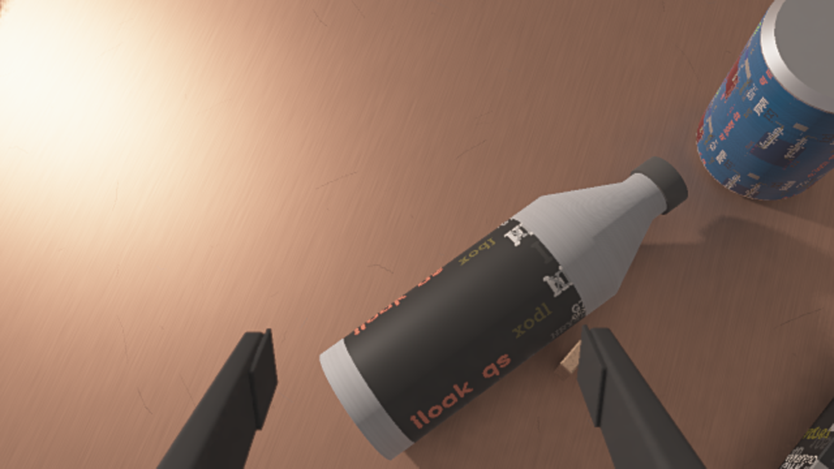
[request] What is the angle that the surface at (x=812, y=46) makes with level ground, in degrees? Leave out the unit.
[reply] 0
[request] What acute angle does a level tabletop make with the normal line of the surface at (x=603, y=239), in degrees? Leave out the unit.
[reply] 58
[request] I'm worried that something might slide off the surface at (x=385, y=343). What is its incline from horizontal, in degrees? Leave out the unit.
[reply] 21
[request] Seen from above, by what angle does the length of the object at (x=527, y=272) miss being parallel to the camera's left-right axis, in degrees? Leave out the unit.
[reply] 35
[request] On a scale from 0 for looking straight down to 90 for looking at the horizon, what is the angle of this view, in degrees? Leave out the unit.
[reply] 19
